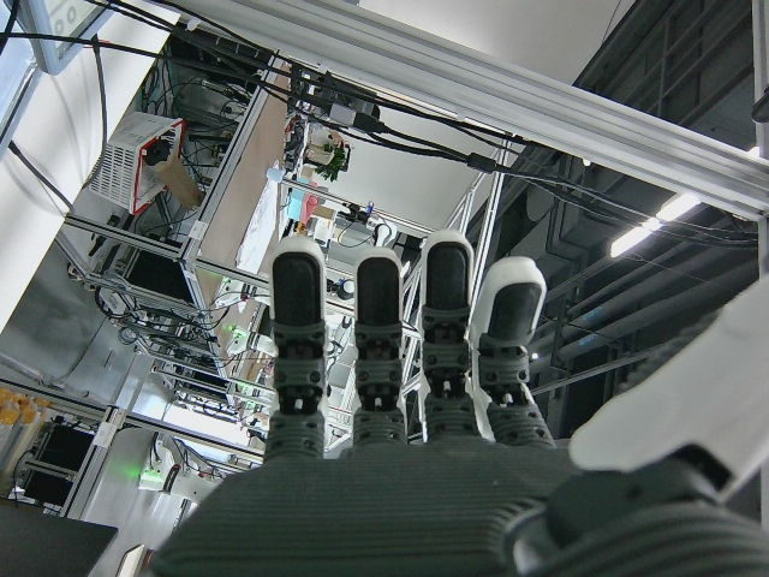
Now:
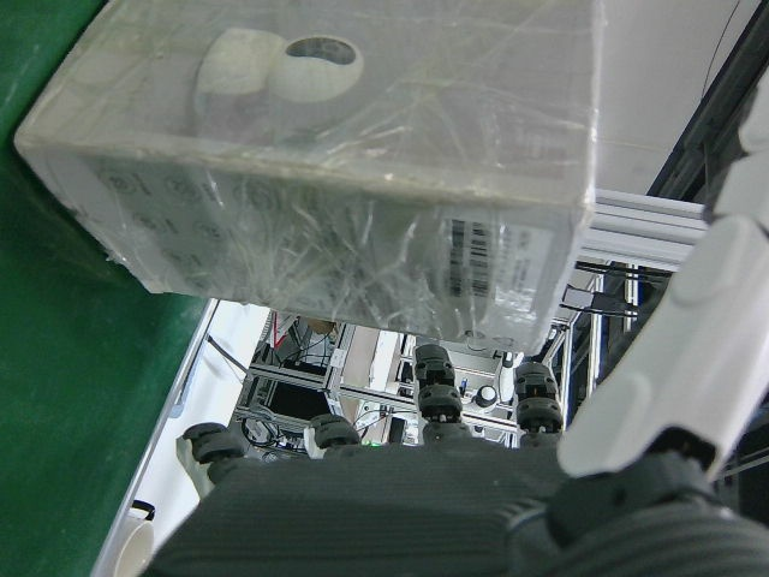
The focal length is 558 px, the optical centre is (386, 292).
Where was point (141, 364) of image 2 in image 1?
out of view
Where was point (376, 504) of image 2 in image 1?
on the gripper
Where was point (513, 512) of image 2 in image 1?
on the gripper
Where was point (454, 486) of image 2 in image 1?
on the gripper
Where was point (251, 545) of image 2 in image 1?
on the gripper
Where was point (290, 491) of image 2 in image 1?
on the gripper
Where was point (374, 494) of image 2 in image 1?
on the gripper
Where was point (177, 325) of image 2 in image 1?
out of view
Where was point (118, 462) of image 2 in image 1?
out of view
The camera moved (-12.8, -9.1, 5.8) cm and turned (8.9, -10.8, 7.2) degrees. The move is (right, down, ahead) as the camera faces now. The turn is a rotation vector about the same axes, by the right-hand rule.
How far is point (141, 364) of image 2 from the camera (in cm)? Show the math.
Same point in image 1: out of view, so can't triangulate
Depth ~ 26.0 cm
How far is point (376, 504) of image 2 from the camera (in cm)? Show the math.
Same point in image 1: it moves with the camera, so can't triangulate
Depth ~ 10.2 cm
